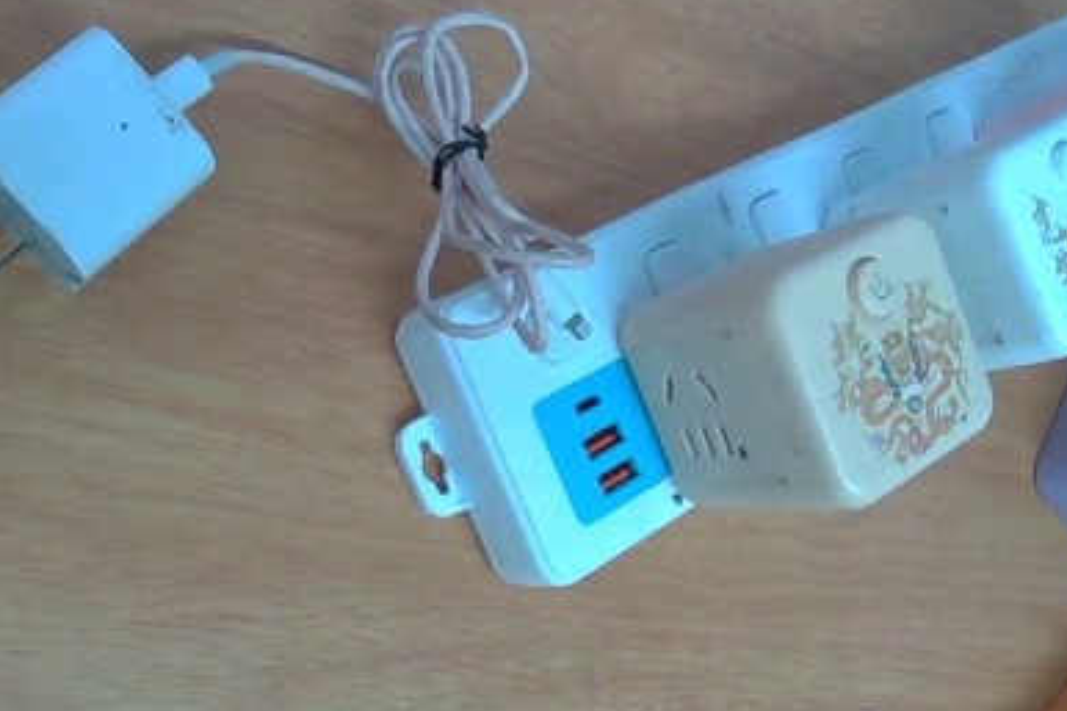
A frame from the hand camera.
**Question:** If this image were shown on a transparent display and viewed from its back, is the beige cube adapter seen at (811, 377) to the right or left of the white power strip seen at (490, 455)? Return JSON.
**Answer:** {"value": "left"}

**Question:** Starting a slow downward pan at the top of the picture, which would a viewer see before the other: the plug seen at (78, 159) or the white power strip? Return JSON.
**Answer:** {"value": "the plug"}

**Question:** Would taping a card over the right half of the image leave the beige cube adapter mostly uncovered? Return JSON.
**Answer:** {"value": "no"}

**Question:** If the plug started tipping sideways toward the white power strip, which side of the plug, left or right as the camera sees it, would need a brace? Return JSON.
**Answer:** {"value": "right"}

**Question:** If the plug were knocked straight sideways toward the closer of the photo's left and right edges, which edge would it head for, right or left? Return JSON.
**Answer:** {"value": "left"}

